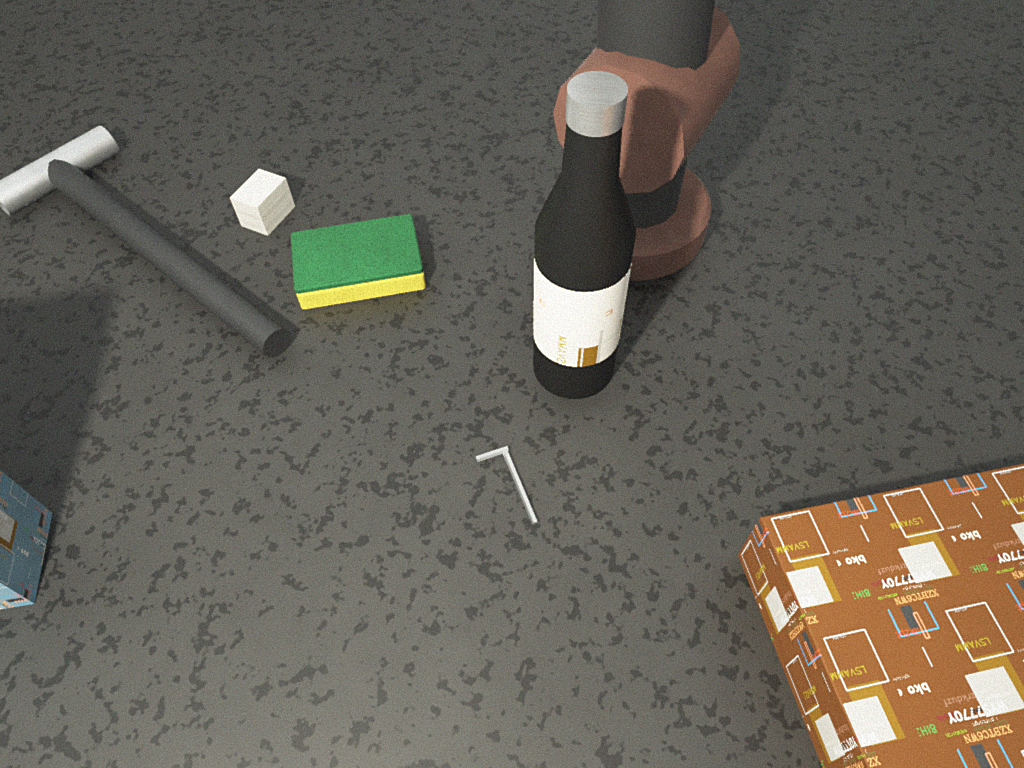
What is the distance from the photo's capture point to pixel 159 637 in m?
0.451

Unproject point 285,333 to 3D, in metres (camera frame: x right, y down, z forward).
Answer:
(-0.169, -0.038, 0.562)

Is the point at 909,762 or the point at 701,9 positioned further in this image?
the point at 701,9

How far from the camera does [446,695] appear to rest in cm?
43.0

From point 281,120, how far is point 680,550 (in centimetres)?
55.3

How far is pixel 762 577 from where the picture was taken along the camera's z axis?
441 mm

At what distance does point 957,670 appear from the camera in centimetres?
37.8

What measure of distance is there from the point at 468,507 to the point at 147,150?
0.486m

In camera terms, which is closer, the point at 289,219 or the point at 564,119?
the point at 564,119

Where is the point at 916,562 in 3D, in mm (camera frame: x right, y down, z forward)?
(220, 97, 411)

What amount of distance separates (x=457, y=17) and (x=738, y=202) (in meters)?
0.398

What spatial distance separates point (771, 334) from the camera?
0.575m

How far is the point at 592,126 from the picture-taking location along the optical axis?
0.372 m

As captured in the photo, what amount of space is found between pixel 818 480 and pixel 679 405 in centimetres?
10.4

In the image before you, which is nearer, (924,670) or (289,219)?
(924,670)

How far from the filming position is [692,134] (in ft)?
1.634

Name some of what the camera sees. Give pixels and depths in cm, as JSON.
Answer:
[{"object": "bottle", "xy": [584, 245], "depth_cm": 42.3}, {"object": "hammer", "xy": [137, 234], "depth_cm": 61.2}]

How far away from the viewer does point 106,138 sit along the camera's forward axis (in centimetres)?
68.8
